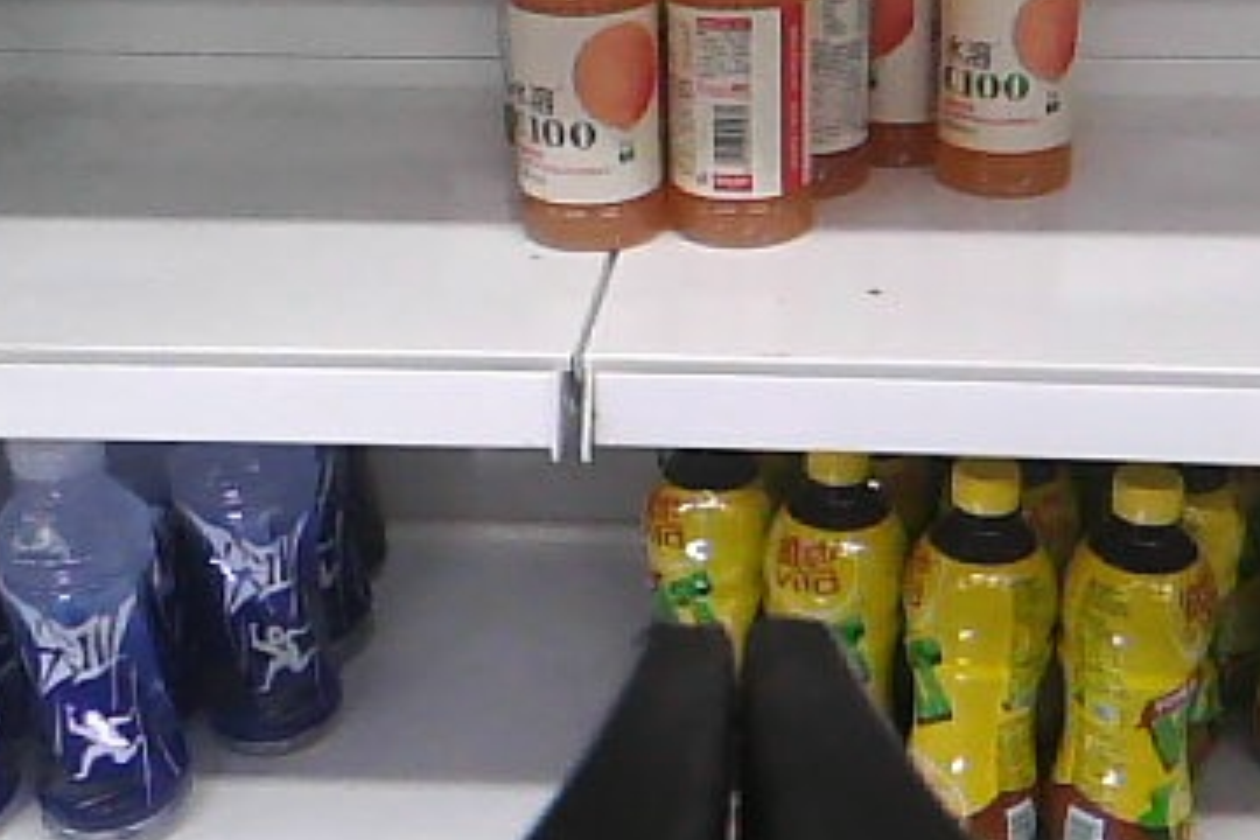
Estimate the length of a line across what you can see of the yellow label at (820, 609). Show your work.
Physical size ≈ 6.0 cm
Edge pixels: (767, 605), (896, 615)
Size in the image = √((896 - 767)² + (615 - 605)²) = 129 px
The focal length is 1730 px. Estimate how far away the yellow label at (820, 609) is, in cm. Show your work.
Depth = focal length × physical size / size in the image = 1730 × 6.0 / 129 = 80.5 cm
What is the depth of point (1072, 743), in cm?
78.2
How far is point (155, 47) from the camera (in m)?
0.956
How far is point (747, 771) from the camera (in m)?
0.096
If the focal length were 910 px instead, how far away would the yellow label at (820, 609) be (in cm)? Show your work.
Depth = focal length × physical size / size in the image = 910 × 6.0 / 129 = 42.3 cm
